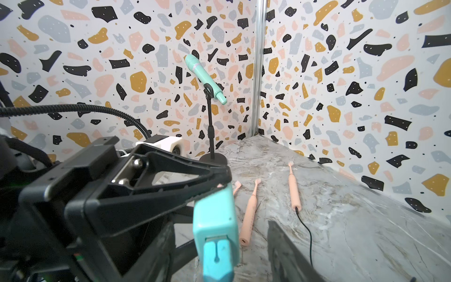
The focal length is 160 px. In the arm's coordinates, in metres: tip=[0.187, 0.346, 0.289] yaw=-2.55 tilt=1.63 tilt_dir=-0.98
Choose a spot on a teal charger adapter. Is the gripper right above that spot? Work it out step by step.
Teal charger adapter: at (214, 220)
Going straight down, the gripper lands at: (223, 230)
Gap right in the image ≈ -0.004 m
Gap up in the image ≈ -0.004 m
Image right, in the arm's axes = (cos(yaw), sin(yaw)) = (cos(-2.55), sin(-2.55)) = (-0.830, -0.558)
Image up, in the arm's axes = (-sin(yaw), cos(yaw)) = (0.558, -0.830)
Move = gap right * image right + gap up * image up = -0.004 * (-0.830, -0.558) + (-0.004) * (0.558, -0.830) = (0.001, 0.006) m
New position = tip + move = (0.187, 0.346) + (0.001, 0.006) = (0.188, 0.352) m
Length of the move = sqrt(0.001^2 + 0.006^2) = 0.006 m
Lined up (within 0.02 m)? 0.006 < 0.02, so yes
